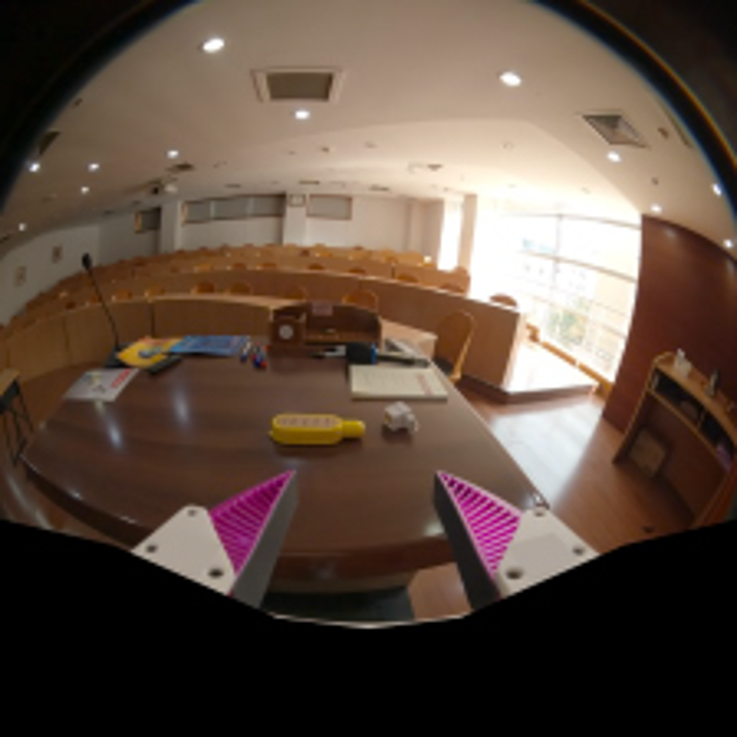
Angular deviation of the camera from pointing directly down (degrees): 66
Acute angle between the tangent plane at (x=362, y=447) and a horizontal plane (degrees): 0
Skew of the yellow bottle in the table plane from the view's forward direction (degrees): 79
